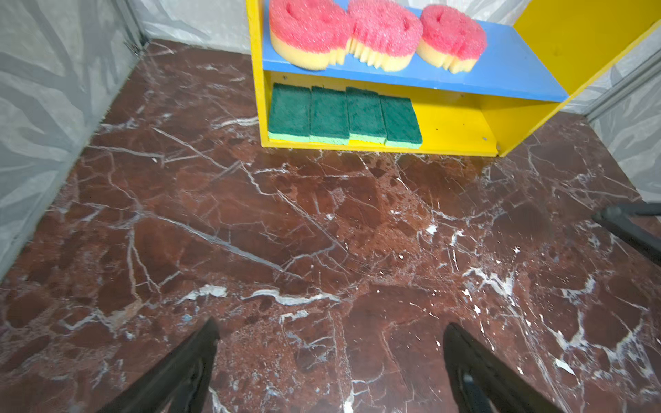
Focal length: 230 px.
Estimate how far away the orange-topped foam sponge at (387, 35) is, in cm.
30.9
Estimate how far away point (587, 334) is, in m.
0.35
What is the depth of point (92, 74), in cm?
42.0
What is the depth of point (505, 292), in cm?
36.1
